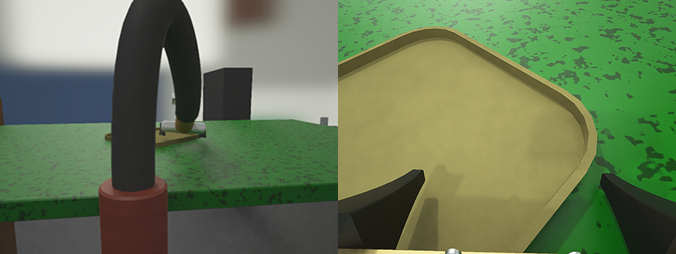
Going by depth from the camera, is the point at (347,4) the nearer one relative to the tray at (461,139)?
no

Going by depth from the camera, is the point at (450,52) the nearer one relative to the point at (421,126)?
no

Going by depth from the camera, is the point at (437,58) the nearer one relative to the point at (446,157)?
no

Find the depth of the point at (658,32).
7.4 in

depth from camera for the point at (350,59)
6.8 in

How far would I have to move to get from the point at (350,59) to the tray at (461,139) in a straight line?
5.7 in

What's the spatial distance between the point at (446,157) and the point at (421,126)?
1.4 in

